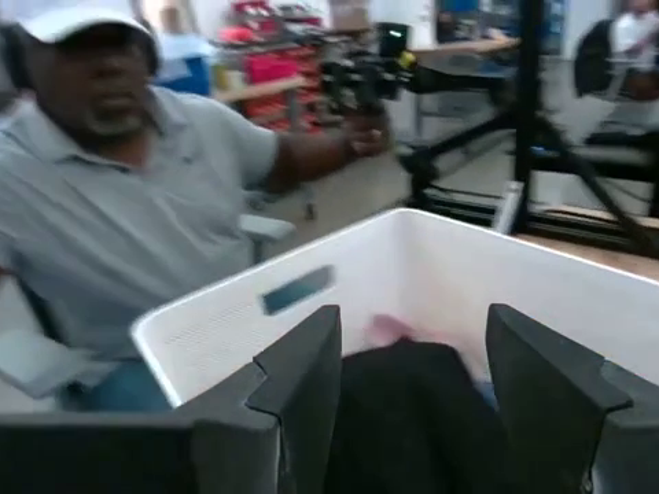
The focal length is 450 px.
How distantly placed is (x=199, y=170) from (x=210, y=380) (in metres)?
0.571

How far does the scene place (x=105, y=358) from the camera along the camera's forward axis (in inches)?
38.66

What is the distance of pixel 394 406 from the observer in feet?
0.947

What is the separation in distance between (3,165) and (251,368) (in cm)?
83.2

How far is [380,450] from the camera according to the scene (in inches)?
10.48

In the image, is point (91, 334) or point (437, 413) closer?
point (437, 413)

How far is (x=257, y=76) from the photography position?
10.437ft

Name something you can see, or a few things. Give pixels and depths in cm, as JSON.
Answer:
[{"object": "grey shirt", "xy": [116, 218], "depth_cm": 80.5}, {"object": "black garment", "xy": [402, 410], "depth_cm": 28.5}]

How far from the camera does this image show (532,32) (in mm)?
710

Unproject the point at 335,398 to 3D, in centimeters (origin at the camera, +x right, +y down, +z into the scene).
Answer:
(0.2, 3.3, 9.8)

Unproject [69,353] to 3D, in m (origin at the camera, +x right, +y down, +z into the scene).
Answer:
(-0.500, 0.206, 0.901)

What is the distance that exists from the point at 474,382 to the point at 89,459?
311 millimetres

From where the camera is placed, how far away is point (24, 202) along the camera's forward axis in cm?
74.1

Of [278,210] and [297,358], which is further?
[278,210]

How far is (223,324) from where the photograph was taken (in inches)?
15.51

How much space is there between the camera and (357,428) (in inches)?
11.03

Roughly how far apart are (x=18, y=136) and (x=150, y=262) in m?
0.281

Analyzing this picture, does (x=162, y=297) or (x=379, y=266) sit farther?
(x=162, y=297)
